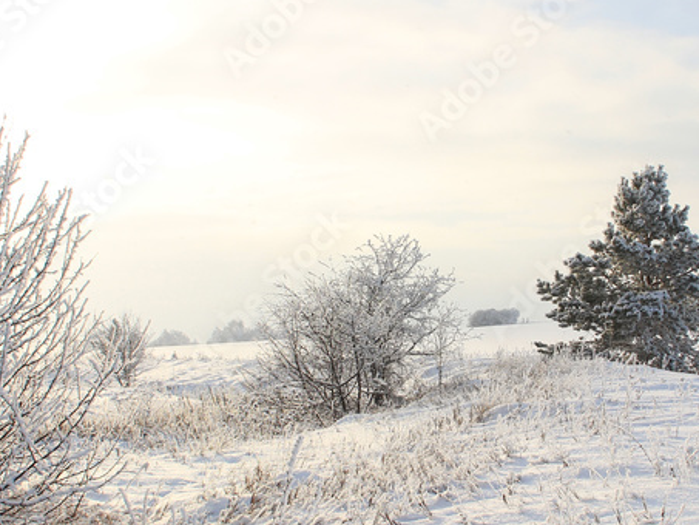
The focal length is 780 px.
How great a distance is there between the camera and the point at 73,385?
5775 mm

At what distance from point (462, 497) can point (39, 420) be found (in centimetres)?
319

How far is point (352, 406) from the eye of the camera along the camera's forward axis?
17.2m

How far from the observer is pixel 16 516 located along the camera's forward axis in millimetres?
5521

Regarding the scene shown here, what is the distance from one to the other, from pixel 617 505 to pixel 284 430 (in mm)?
10711

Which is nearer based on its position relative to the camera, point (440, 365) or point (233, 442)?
point (233, 442)

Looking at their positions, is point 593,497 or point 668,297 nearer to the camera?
point 593,497

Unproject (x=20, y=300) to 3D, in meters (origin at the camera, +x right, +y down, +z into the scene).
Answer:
(-2.14, 0.26, 5.30)

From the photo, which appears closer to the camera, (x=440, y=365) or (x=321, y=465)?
(x=321, y=465)

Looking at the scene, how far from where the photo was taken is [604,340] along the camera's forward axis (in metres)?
24.5

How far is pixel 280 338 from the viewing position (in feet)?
58.1

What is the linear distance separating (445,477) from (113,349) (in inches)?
120

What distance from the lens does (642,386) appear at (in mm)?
11529

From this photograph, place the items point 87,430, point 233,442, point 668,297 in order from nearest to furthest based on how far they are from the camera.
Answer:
point 87,430
point 233,442
point 668,297

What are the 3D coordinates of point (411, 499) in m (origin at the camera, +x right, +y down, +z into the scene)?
(0.51, 1.93, 6.25)

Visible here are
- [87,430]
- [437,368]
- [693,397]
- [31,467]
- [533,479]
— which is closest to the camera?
[31,467]

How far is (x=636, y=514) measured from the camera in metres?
4.75

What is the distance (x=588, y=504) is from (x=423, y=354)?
13.0 metres

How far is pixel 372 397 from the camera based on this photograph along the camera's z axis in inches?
687

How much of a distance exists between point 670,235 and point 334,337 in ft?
42.4

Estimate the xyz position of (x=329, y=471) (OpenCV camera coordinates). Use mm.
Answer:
(-190, 2166, 7989)

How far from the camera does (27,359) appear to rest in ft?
18.1

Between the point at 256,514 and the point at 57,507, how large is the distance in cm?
161
